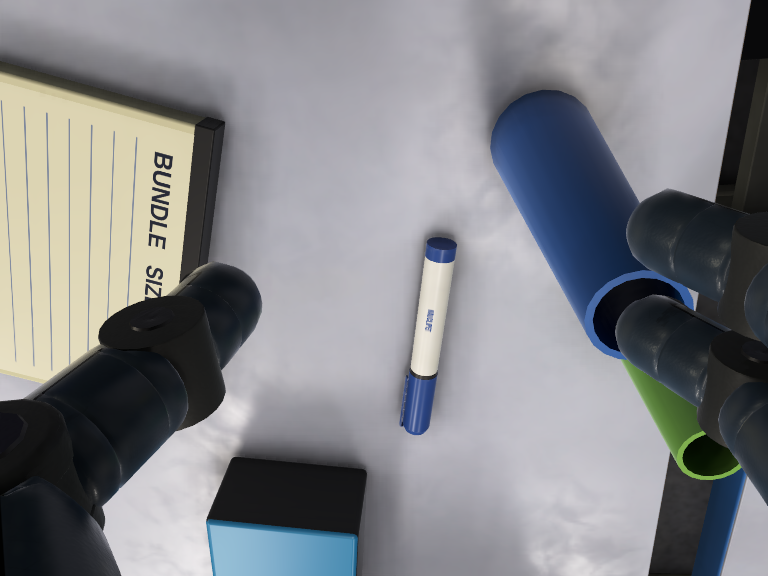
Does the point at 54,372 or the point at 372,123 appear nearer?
the point at 372,123

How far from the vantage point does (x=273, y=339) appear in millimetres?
391

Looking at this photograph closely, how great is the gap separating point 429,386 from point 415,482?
10.2cm

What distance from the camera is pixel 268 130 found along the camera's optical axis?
325mm

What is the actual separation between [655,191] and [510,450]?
0.649 ft

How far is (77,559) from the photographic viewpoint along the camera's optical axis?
0.216ft

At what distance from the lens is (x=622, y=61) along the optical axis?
0.29 metres

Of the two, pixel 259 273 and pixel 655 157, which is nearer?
pixel 655 157

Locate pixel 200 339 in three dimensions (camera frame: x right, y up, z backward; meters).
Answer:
(-0.032, -0.009, -0.107)

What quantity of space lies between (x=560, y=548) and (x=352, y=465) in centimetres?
17.4

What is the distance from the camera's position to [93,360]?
96 mm

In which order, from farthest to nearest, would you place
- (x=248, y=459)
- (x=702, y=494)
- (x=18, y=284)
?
(x=702, y=494)
(x=248, y=459)
(x=18, y=284)

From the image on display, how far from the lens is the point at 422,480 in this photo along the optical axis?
0.44 meters

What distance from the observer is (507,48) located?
0.973ft

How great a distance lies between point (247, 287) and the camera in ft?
0.41

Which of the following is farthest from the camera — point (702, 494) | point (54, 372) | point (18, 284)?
point (702, 494)

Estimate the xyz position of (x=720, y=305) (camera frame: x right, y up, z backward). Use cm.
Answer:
(5.7, -0.3, -10.2)

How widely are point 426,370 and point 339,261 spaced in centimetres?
8.5

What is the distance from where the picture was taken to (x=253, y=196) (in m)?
0.34

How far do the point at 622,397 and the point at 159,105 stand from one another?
32.7 centimetres

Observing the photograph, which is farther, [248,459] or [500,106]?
[248,459]

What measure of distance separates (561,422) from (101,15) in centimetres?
35.9

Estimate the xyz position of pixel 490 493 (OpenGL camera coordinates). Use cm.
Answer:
(7.7, -14.9, -44.0)
